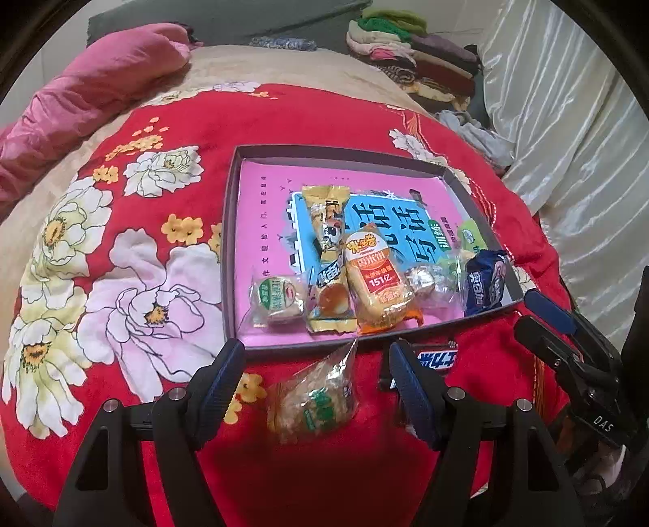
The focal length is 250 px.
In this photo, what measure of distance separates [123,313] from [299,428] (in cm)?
15.9

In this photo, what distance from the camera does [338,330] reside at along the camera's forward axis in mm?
181

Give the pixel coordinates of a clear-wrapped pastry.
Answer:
(312,405)

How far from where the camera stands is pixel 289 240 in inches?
8.87

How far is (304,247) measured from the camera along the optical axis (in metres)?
0.224

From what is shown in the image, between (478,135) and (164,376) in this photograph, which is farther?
(478,135)

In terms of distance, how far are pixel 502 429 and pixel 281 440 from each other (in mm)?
131

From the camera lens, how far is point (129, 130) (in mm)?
282

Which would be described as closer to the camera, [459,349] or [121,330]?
[121,330]

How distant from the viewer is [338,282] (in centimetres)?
17.7

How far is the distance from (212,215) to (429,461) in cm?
28.9

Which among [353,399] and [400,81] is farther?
[400,81]

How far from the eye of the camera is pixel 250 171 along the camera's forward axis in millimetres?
255

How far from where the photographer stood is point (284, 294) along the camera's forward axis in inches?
6.65

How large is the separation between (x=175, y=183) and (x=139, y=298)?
0.405 ft

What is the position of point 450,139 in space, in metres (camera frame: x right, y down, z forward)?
(0.325, -0.342, 0.489)

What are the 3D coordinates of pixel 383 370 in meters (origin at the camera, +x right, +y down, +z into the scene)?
(0.047, 0.068, 0.171)

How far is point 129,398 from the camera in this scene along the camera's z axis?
0.127m
